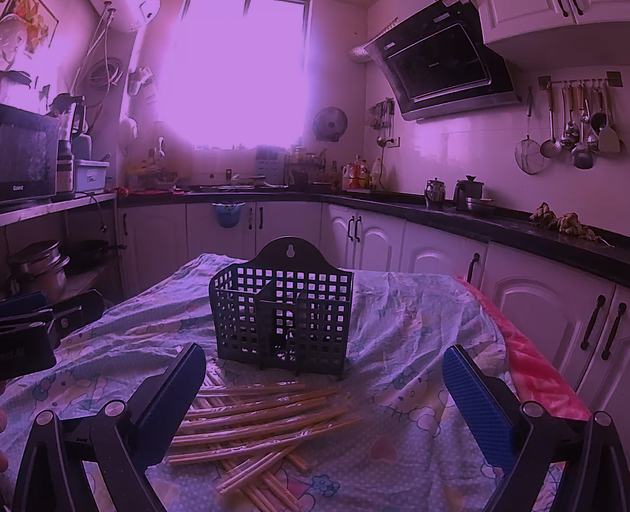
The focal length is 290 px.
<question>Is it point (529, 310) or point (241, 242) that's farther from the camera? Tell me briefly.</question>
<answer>It's point (241, 242).</answer>
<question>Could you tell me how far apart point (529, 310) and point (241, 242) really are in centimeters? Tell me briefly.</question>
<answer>148.4 centimetres or so.</answer>
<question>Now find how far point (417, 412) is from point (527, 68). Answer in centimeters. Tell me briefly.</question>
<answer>145.9 centimetres or so.</answer>
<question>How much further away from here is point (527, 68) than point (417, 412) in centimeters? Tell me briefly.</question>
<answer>Depth difference is 57.2 centimetres.</answer>
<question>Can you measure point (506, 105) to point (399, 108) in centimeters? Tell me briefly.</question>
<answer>About 78.6 centimetres.</answer>
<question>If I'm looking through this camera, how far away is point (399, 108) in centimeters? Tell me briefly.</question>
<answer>Point (399, 108) sits about 169.0 centimetres away.</answer>
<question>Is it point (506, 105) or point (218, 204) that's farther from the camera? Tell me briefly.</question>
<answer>point (218, 204)</answer>
